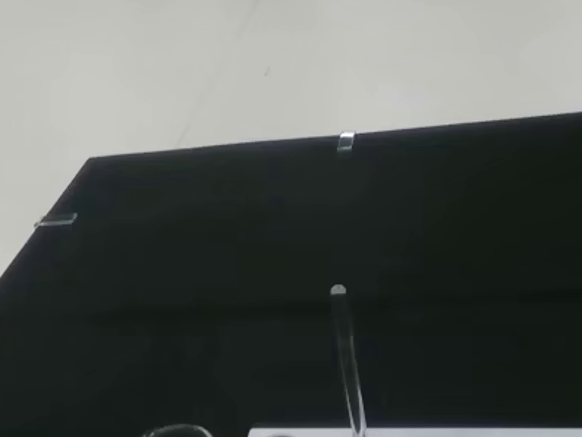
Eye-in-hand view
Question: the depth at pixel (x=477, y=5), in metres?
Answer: 3.096 m

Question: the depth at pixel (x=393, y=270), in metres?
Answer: 0.850 m

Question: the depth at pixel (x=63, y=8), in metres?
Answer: 3.989 m

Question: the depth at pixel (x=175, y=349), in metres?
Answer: 0.814 m

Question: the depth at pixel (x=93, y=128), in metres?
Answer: 2.855 m

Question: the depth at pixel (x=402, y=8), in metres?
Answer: 3.207 m

